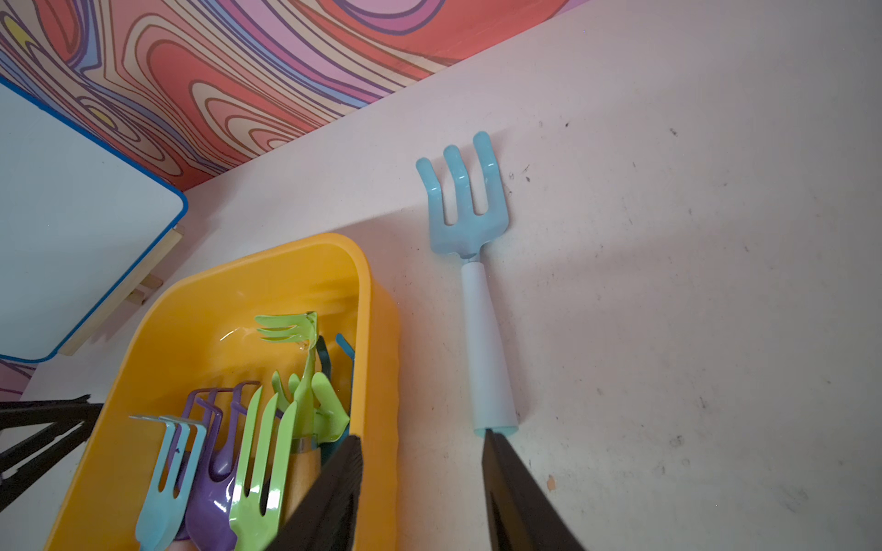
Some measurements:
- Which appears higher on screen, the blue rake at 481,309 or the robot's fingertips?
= the blue rake at 481,309
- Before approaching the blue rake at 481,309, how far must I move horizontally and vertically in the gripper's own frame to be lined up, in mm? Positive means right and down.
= 33, 21
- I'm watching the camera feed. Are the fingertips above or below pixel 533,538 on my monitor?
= above
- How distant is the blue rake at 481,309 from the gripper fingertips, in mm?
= 117
